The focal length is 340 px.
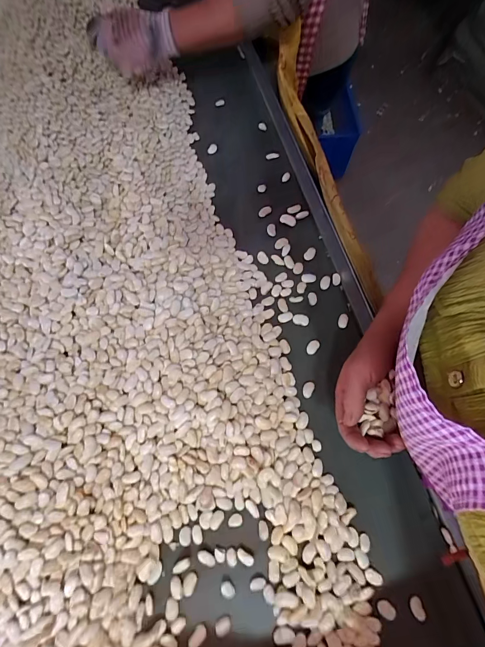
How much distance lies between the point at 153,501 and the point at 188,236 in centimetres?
35.1

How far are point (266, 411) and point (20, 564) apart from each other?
294 mm

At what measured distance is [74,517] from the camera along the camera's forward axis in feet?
1.204

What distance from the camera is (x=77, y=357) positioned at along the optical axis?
43.2cm

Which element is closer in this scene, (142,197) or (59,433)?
(59,433)

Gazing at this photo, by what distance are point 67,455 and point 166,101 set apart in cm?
60.8

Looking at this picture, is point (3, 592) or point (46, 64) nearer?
point (3, 592)

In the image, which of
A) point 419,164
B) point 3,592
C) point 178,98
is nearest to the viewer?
point 3,592

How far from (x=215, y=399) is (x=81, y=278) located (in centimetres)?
24.9

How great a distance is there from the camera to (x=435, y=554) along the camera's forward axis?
0.365m

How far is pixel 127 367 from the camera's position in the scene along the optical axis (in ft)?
1.378

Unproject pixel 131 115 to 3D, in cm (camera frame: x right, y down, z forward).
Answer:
(-19.9, -37.5, 61.4)

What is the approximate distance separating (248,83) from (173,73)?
0.516 feet

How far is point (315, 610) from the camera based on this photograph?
13.47 inches

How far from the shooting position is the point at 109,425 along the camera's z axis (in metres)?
0.403

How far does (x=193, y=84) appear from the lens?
2.073 feet

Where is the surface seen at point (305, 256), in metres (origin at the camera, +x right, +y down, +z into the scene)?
(0.091, -0.097, 0.493)

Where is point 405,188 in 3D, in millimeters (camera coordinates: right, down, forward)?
(719, -597, 1505)

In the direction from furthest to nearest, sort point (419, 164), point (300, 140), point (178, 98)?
point (419, 164) > point (178, 98) > point (300, 140)

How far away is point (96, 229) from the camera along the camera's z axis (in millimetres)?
510

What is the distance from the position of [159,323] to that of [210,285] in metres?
0.089

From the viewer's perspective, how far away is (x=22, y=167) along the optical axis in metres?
0.544

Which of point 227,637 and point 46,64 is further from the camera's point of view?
point 46,64
